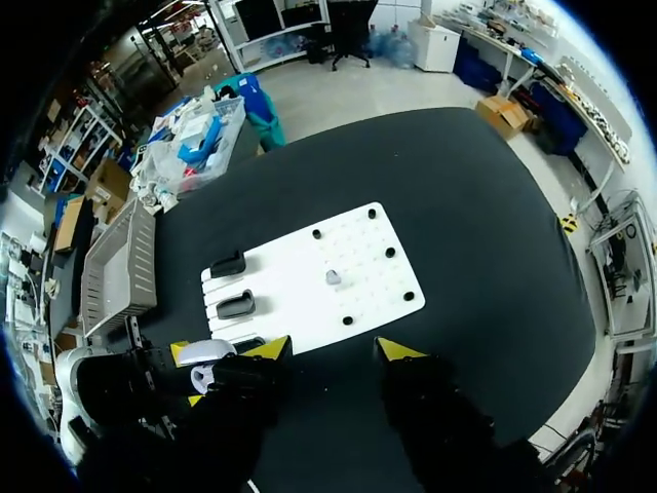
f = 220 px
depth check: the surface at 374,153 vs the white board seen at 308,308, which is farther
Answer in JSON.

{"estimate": "surface at 374,153"}

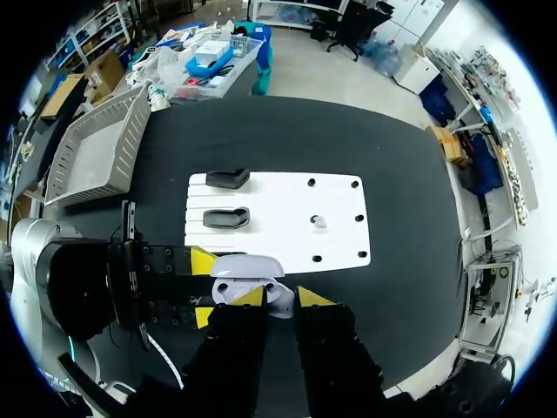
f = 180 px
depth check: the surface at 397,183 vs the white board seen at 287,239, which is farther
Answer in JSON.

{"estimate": "surface at 397,183"}

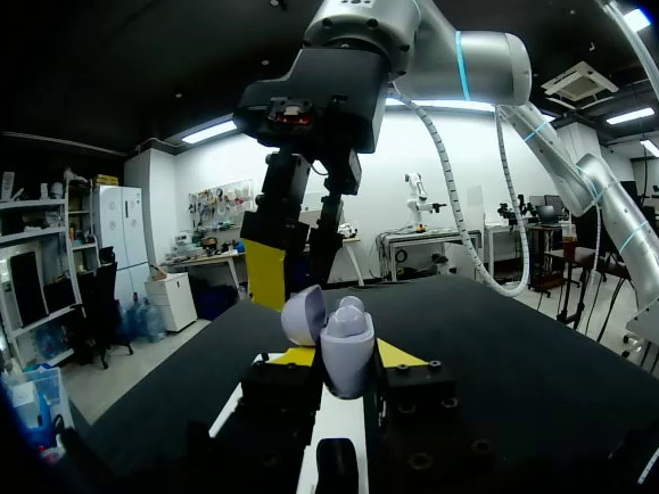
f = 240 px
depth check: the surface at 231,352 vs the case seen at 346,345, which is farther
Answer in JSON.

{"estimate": "surface at 231,352"}

